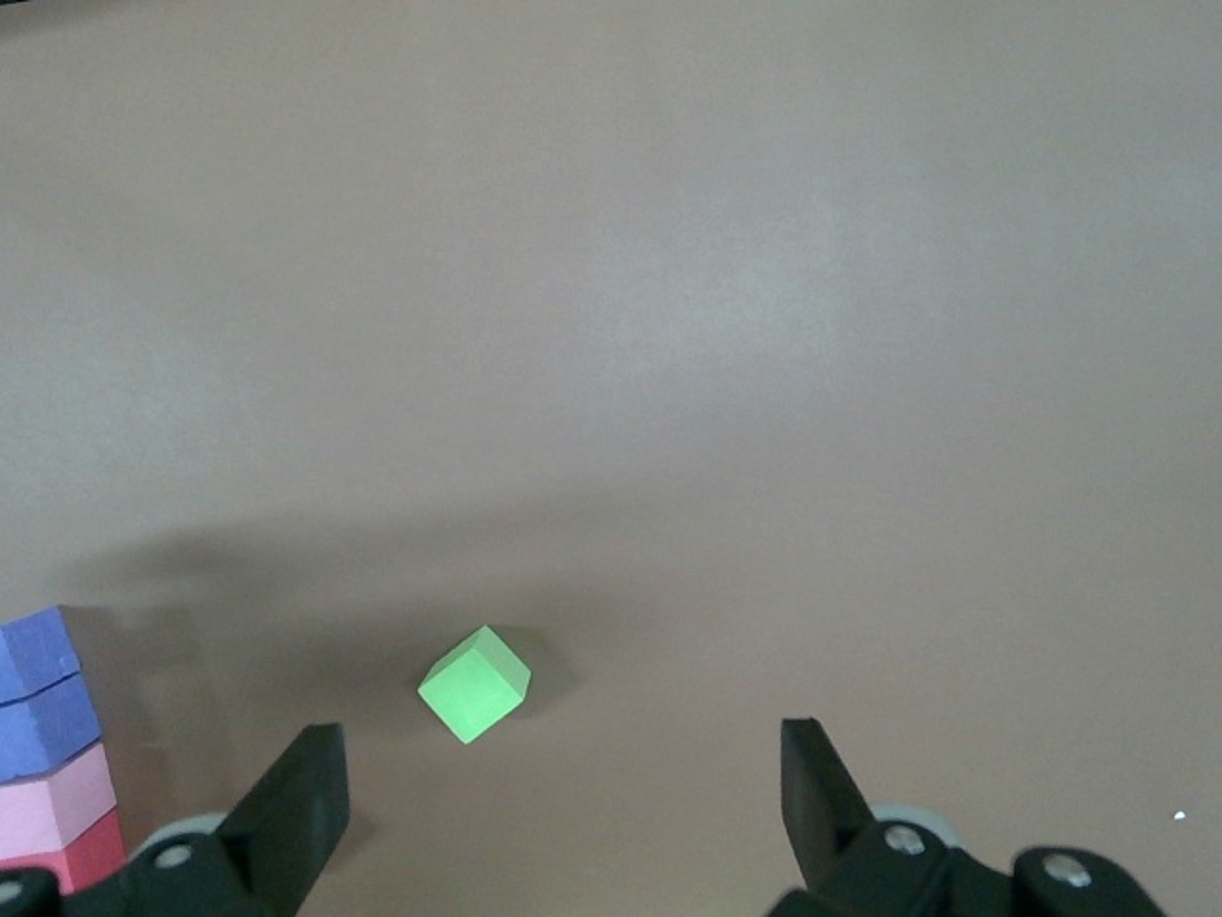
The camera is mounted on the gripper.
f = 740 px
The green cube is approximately 8 centimetres in width.
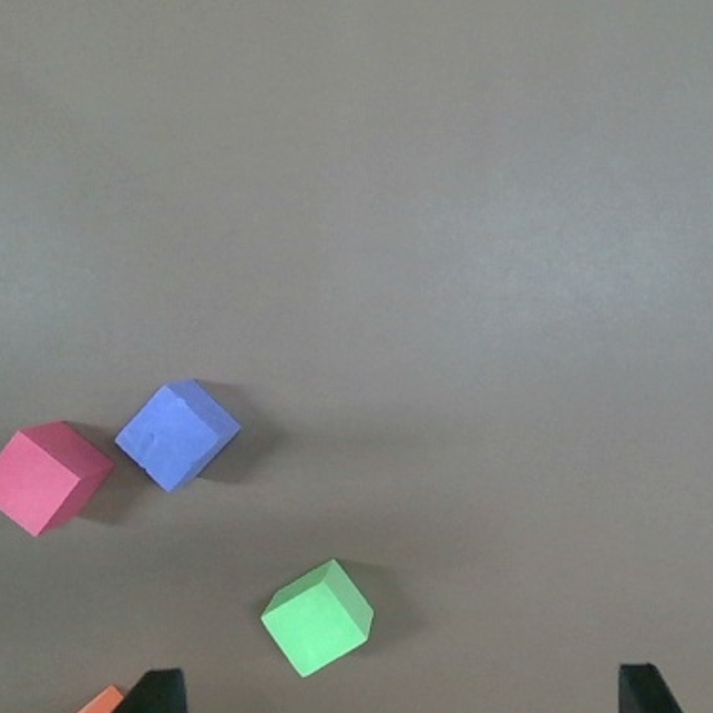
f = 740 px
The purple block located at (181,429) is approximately 7 centimetres in width.
